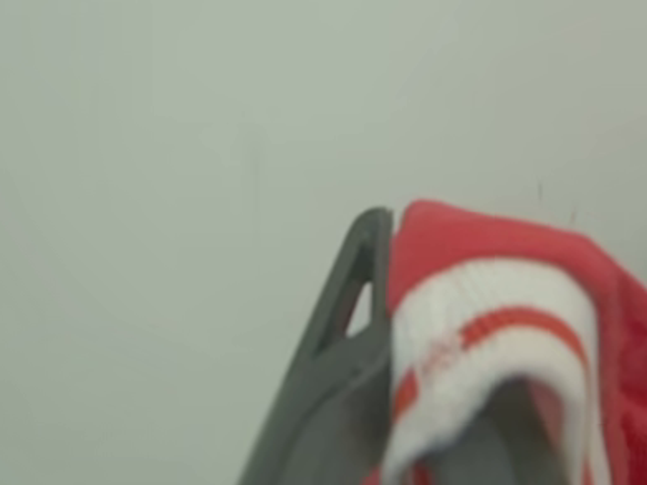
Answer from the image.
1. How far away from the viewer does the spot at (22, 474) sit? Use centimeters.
Close to 55.1 cm.
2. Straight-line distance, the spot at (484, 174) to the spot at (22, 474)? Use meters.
About 0.394 m.
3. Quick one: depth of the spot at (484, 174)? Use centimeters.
Estimated at 62.8 cm.
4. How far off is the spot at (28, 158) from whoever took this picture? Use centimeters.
Looks like 48.8 cm.
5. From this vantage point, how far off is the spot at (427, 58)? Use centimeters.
It's about 57.3 cm away.
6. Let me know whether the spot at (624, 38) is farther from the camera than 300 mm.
yep
